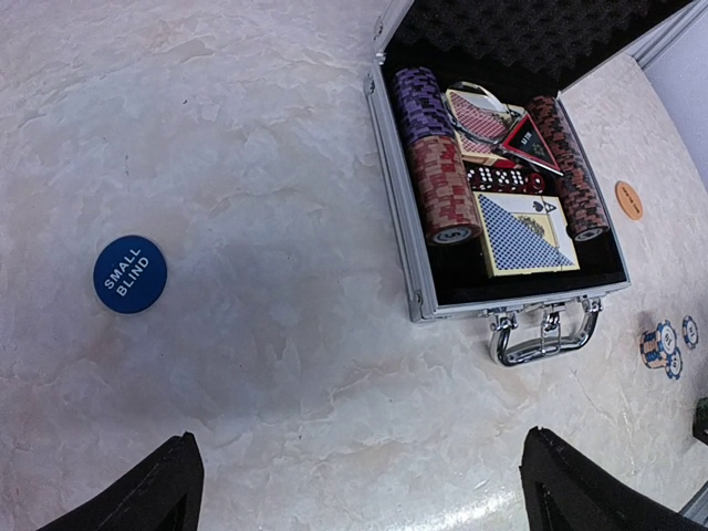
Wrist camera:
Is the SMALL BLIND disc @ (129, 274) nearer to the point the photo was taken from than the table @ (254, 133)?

yes

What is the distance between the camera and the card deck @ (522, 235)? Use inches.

10.6 inches

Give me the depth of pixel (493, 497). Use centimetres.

22.3 centimetres

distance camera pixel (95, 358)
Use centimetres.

19.0 centimetres

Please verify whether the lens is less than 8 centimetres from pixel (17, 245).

no

